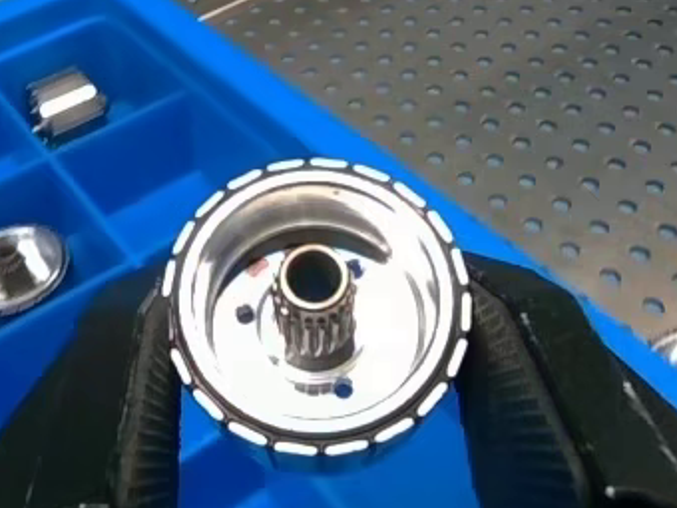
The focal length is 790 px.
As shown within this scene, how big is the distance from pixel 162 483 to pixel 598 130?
0.903 feet

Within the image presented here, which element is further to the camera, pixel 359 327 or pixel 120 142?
pixel 120 142

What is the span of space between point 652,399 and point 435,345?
0.023m

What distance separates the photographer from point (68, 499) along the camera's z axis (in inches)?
2.49

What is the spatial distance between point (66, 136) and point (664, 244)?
20.6 cm

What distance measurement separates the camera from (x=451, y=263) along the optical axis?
96mm

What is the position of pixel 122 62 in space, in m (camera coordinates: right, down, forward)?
(-0.079, -0.070, 0.275)

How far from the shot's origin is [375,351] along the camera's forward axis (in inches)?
3.80

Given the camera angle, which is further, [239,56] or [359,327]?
[239,56]

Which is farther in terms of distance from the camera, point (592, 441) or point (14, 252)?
point (14, 252)

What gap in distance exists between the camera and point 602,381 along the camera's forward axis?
0.250ft

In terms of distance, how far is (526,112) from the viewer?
324 millimetres

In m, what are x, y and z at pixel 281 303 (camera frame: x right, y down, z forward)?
(-0.007, 0.006, 0.095)

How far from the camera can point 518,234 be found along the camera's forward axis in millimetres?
280

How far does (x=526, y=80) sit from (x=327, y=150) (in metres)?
0.160

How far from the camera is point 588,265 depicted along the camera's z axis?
0.888 ft

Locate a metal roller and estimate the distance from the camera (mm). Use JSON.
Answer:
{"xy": [315, 305], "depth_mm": 91}

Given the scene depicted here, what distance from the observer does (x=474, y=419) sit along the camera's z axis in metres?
0.092
